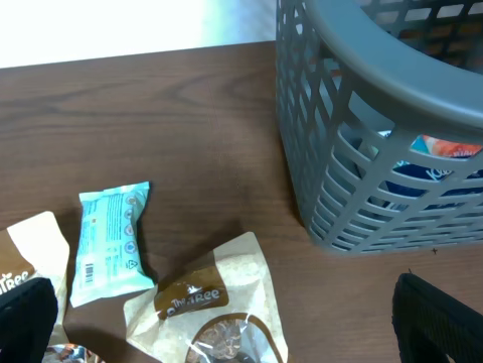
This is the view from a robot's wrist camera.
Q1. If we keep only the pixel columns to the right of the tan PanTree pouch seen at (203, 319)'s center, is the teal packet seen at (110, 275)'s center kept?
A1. no

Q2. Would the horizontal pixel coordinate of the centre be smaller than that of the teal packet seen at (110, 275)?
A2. no

